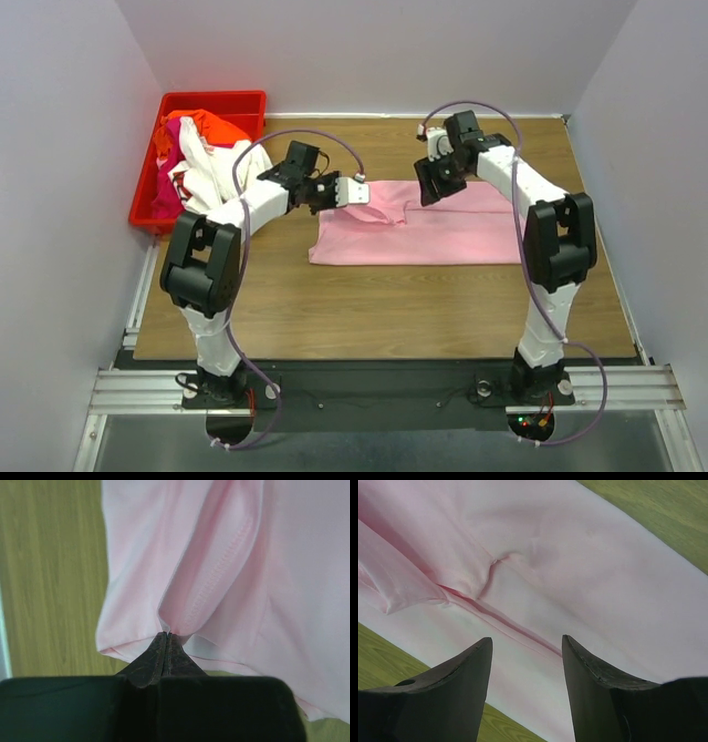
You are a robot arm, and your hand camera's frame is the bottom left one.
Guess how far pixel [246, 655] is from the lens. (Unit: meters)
roughly 0.193 m
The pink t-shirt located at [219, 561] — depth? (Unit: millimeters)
roughly 185 mm
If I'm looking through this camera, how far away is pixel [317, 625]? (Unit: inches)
roughly 6.6 in
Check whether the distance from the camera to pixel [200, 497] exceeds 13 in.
no
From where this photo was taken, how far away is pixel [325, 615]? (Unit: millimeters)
roughly 163 mm
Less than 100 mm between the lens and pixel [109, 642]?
no
